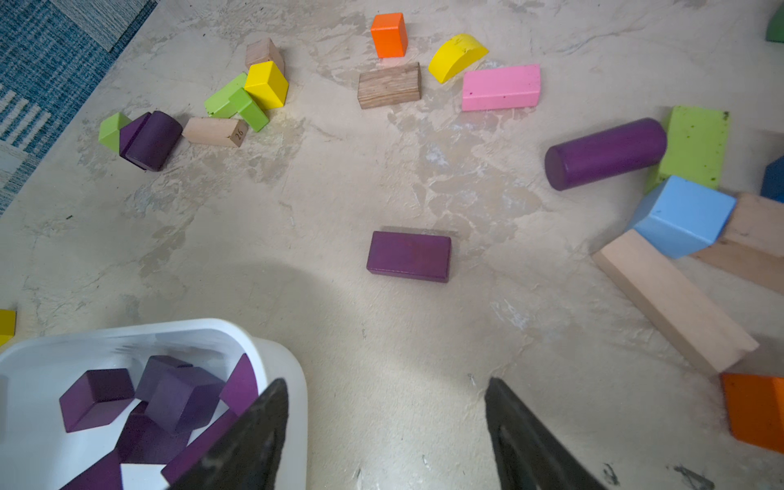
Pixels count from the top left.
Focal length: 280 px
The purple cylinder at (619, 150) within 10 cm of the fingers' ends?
no
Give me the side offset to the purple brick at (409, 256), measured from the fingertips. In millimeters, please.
15 right
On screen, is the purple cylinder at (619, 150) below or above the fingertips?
above
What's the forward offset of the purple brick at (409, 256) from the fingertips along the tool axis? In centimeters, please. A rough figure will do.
11
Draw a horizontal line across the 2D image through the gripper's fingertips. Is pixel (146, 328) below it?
no
